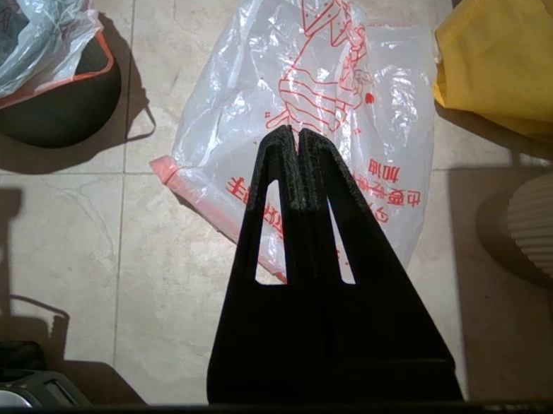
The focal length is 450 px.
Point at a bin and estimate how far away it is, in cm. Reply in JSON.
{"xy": [47, 111], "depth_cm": 54.9}
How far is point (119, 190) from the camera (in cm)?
67.4
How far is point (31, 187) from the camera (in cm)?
67.5
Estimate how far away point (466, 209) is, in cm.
66.3
